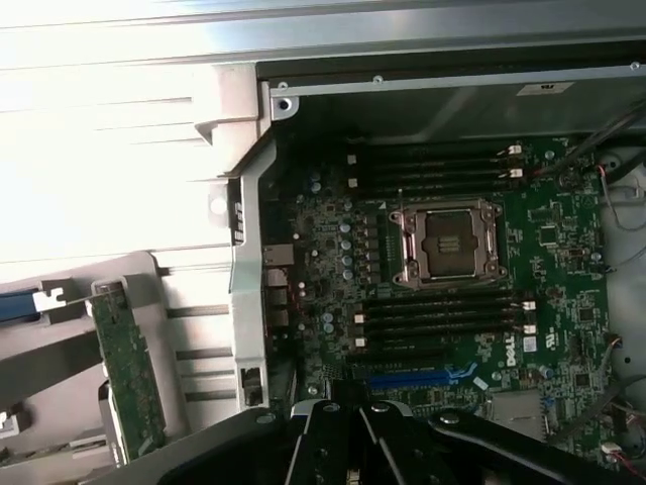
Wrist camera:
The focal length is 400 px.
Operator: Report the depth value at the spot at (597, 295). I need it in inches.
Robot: roughly 14 in
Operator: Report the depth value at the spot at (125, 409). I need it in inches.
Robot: roughly 12 in
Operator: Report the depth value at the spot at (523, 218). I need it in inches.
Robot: roughly 14 in
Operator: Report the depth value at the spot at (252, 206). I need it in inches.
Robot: roughly 9 in
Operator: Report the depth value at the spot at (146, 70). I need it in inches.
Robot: roughly 15 in
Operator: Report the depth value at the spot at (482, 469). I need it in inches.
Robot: roughly 4 in
